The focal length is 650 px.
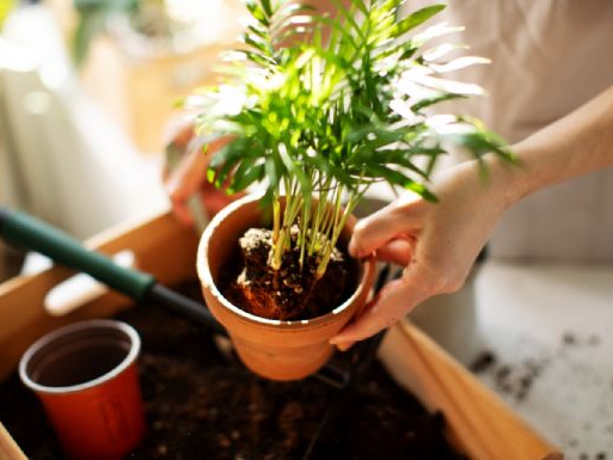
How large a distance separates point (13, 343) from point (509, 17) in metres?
0.81

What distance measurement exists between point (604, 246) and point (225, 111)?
2.79 feet

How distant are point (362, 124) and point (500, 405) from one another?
359mm

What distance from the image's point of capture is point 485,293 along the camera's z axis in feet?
3.57

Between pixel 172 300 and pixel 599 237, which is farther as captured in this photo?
pixel 599 237

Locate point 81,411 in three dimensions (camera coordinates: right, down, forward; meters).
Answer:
(-0.25, 0.20, 0.74)

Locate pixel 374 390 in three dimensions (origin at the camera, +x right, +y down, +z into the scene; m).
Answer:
(0.09, 0.21, 0.86)

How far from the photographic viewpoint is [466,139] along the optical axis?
440 millimetres

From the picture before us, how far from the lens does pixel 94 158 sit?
5.67 ft

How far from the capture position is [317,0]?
0.91m

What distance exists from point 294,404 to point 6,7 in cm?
114

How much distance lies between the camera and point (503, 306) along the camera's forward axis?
1056 mm

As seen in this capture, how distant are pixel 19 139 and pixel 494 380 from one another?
1434 mm

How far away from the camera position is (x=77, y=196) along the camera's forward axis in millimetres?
1815

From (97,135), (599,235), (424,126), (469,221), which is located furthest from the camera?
(97,135)

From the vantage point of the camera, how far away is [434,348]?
30.8 inches

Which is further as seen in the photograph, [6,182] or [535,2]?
[6,182]

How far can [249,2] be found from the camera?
59 cm

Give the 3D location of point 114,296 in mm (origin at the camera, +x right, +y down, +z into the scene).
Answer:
(-285, 99, 978)

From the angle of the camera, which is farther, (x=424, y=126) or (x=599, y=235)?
(x=599, y=235)

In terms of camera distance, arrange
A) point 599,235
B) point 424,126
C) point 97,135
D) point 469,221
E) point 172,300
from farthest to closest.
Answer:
point 97,135, point 599,235, point 172,300, point 469,221, point 424,126

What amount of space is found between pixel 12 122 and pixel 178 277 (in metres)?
1.01

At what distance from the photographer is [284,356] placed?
26.1 inches
